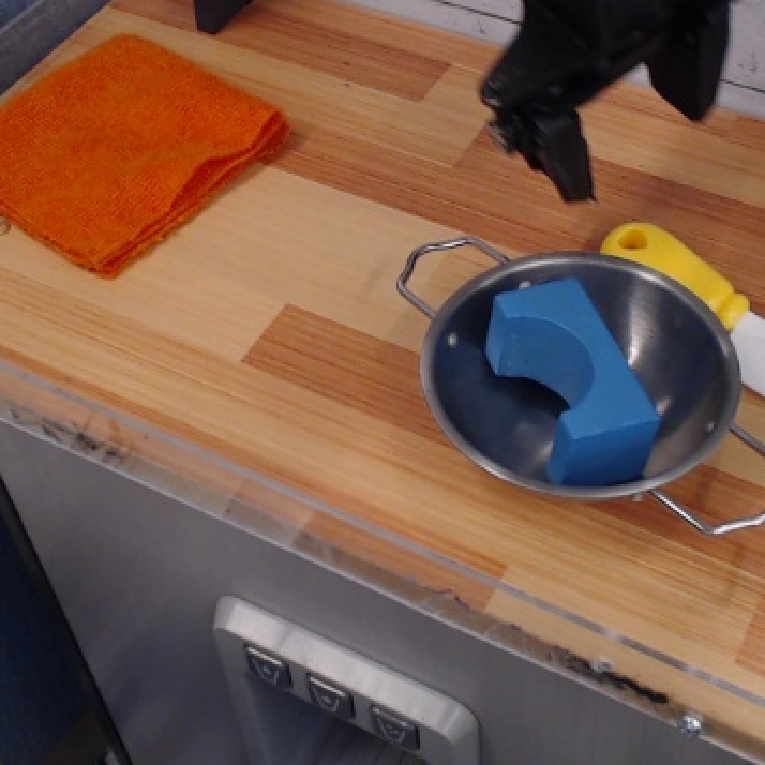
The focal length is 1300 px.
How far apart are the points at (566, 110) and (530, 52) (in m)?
0.022
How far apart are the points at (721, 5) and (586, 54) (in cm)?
5.6
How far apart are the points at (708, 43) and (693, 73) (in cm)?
1.8
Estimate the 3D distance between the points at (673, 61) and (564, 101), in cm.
5.9
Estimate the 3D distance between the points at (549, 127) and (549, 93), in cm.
1.1
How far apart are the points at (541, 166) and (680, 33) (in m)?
0.067
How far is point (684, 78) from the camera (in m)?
0.462
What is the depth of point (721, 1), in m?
0.434
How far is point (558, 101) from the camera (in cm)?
42.0
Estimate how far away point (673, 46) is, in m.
0.459
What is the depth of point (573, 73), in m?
0.431
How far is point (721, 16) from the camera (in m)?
0.433
